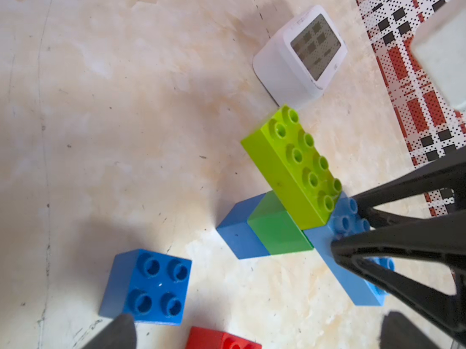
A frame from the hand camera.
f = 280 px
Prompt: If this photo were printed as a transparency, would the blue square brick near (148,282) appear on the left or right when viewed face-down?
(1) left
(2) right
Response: (2)

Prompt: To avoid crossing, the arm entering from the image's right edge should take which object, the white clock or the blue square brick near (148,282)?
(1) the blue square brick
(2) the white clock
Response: (2)

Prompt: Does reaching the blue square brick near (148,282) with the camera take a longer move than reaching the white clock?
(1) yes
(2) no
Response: (2)

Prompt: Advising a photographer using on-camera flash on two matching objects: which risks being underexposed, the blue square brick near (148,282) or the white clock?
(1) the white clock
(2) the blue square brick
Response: (1)

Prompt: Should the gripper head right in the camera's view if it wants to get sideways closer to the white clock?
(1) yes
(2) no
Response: (1)

